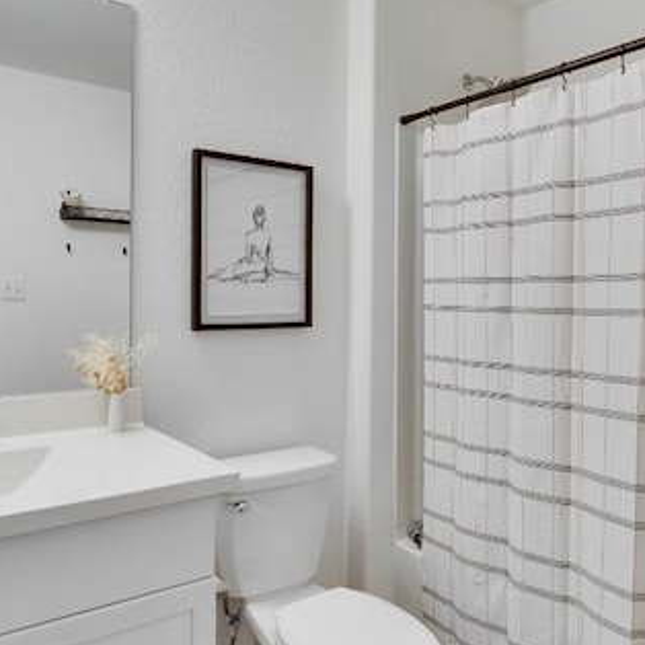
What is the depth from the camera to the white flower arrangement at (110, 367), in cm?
157.1
